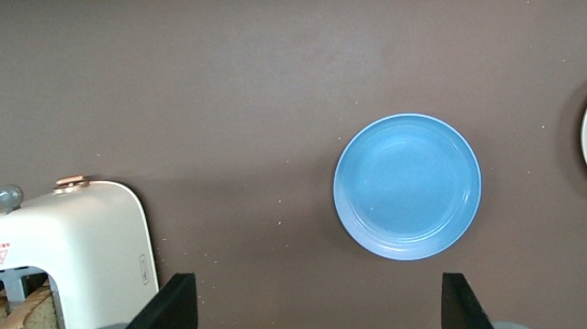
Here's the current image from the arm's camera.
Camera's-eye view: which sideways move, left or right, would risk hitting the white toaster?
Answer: left
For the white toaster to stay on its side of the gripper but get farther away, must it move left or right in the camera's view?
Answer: left
